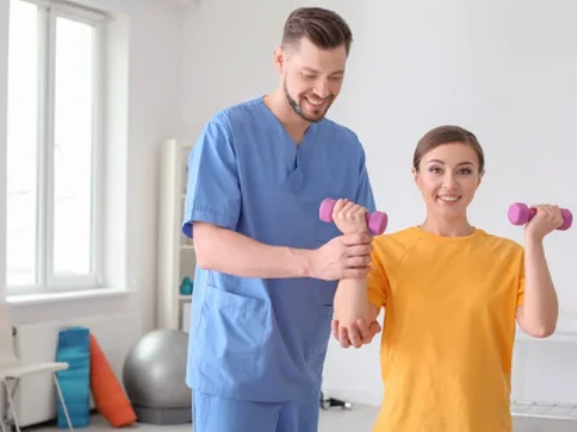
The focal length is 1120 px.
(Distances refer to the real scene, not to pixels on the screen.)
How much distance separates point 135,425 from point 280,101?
375 centimetres

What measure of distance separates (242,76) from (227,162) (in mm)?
4734

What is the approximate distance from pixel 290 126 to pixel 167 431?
3.58 meters

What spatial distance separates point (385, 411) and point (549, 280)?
1.21ft

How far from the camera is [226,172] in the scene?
223 centimetres

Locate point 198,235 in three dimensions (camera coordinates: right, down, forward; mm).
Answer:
(-176, 38, 2187)

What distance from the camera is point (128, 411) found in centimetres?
573

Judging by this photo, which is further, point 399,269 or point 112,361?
point 112,361

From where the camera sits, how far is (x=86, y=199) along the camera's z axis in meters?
6.50

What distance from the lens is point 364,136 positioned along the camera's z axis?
6.61 meters

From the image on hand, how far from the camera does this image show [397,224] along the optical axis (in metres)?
6.48

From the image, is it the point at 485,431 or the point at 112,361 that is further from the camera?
the point at 112,361

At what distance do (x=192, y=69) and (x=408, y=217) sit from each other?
1705 millimetres

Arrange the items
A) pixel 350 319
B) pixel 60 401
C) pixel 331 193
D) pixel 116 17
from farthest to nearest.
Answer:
pixel 116 17 > pixel 60 401 > pixel 331 193 > pixel 350 319

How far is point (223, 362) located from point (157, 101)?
4.75 m

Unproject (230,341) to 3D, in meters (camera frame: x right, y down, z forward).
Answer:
(-0.12, 0.25, 2.25)

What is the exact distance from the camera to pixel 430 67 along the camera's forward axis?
21.2 ft

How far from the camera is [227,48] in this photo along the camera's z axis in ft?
22.9

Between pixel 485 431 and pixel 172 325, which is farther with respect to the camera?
pixel 172 325

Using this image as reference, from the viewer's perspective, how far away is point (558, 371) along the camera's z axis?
20.1 ft

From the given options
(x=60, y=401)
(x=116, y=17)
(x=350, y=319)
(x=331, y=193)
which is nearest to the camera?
(x=350, y=319)

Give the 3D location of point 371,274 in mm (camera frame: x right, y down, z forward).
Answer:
(149, 105, 2001)

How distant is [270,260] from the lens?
2044 millimetres
